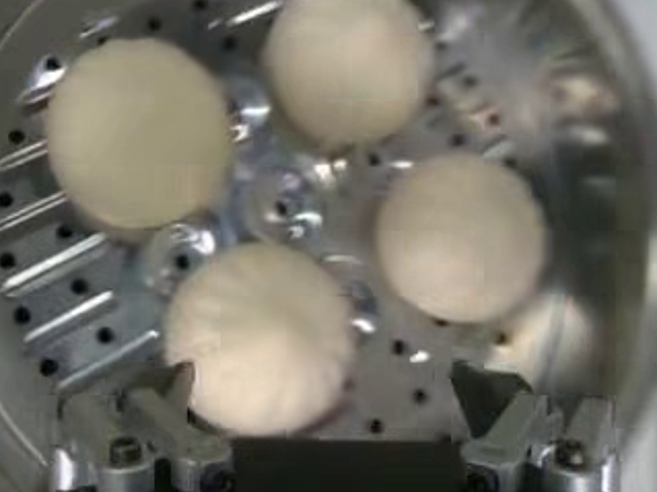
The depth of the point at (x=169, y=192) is 0.26 m.
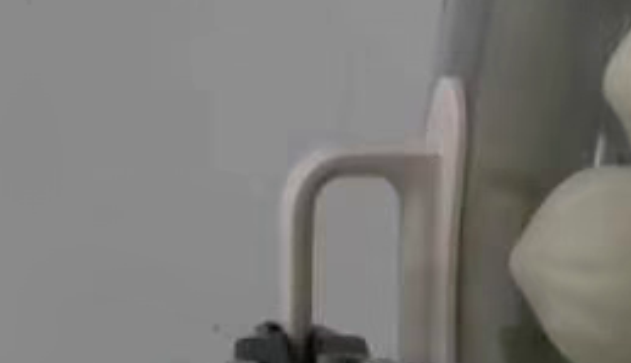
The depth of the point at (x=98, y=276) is 0.55 m.
